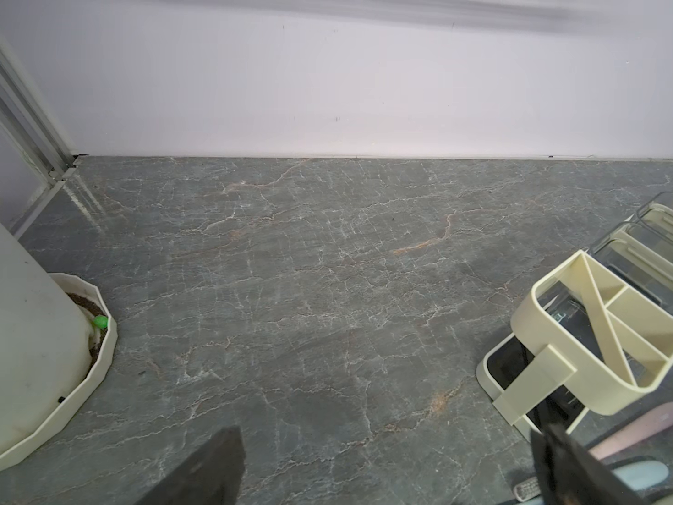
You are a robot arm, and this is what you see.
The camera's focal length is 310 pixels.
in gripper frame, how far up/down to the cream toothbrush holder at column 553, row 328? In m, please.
Down 0.029 m

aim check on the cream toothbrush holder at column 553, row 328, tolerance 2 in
No

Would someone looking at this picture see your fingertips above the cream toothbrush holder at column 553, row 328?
No

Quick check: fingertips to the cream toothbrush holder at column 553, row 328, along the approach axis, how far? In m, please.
0.094 m

